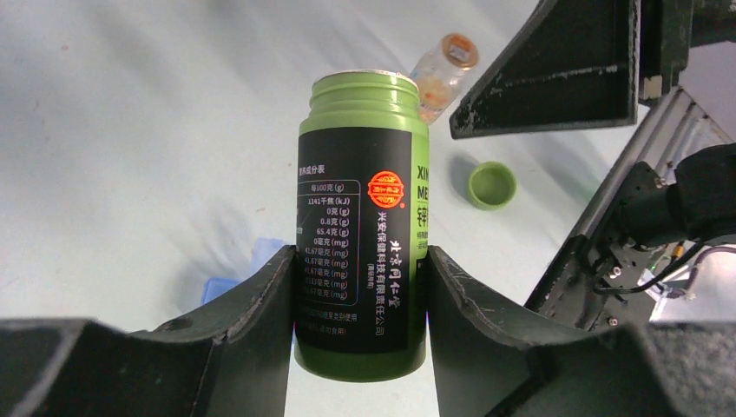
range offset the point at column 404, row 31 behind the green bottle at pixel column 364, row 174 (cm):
32.6
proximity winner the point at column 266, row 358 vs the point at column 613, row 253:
point at column 266, row 358
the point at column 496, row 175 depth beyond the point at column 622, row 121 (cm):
25.2
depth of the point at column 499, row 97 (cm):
18.2
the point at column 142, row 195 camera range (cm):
29.5
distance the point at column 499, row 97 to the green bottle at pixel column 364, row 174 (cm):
10.0
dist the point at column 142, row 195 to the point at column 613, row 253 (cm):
47.3
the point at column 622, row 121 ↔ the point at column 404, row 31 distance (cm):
34.1
